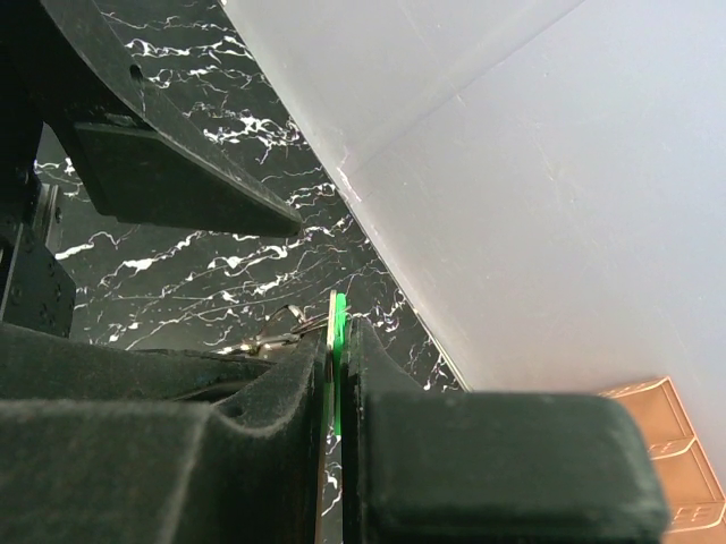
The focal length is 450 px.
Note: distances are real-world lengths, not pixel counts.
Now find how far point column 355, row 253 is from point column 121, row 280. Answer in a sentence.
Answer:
From point column 121, row 280 to point column 355, row 253 it is 347mm.
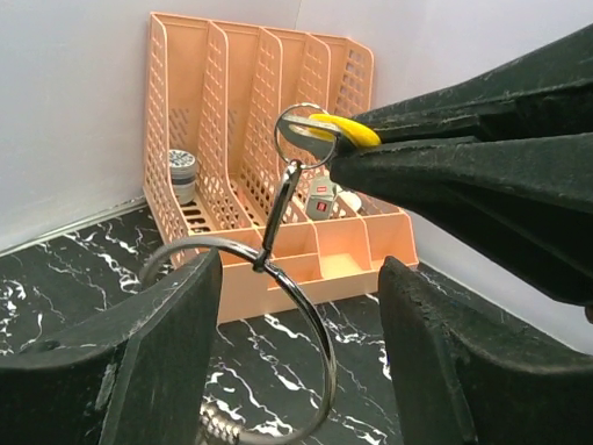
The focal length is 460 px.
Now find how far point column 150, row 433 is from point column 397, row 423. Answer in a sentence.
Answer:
From point column 397, row 423 to point column 150, row 433 it is 445mm.
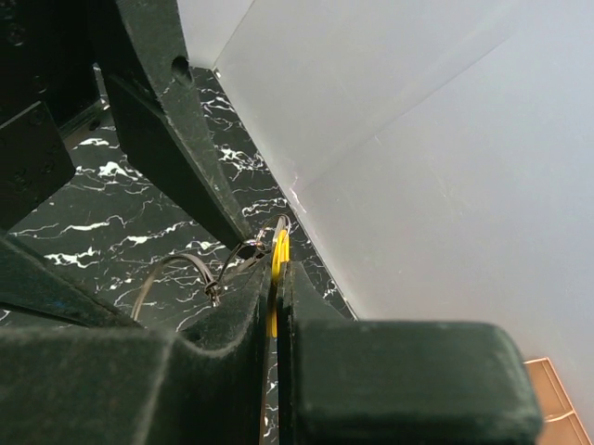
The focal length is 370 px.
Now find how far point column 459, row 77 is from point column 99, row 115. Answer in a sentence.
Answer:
From point column 99, row 115 to point column 459, row 77 it is 612mm.
